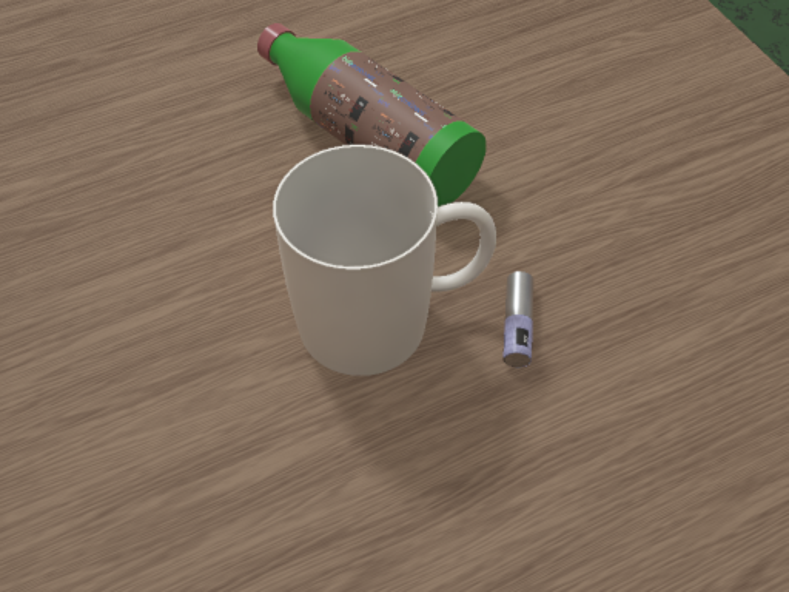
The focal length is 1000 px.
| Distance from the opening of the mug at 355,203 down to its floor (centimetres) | 11.1 |
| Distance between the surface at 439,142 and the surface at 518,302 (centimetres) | 12.3 |
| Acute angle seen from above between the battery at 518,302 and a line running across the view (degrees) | 84 |
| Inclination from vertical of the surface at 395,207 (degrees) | 1 |
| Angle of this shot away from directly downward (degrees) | 36 |
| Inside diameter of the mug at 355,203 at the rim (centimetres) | 9.1 |
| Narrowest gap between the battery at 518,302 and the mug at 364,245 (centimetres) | 2.9 |
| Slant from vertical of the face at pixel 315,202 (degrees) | 1 |
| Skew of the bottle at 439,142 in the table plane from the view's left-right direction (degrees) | 45 |
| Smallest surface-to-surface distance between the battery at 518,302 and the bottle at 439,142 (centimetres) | 7.9 |
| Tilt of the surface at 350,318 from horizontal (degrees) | 89 |
